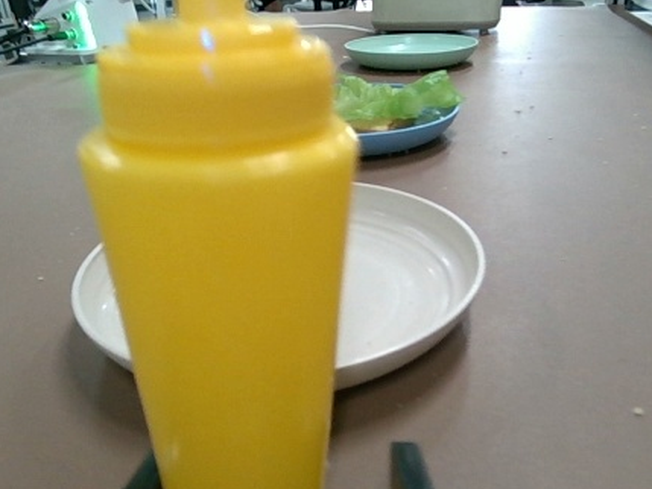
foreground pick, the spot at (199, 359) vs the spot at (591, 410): The spot at (199, 359).
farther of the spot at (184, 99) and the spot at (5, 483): The spot at (5, 483).
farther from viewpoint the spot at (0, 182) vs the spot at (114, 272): The spot at (0, 182).
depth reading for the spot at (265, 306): 8.1 centimetres.
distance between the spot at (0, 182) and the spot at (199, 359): 48.2 centimetres.
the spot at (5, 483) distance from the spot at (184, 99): 19.4 centimetres.
